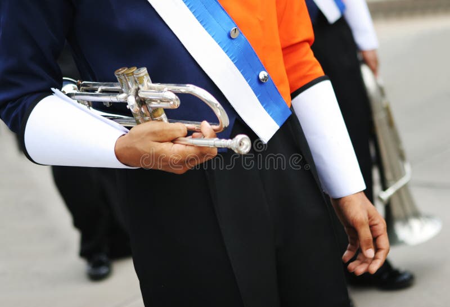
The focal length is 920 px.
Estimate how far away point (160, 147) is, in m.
1.866
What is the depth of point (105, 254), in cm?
366.5
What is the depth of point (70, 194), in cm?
353.5
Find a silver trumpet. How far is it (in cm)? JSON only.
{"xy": [151, 104], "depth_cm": 189.0}
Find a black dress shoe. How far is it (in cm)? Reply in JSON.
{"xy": [384, 279], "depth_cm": 310.3}
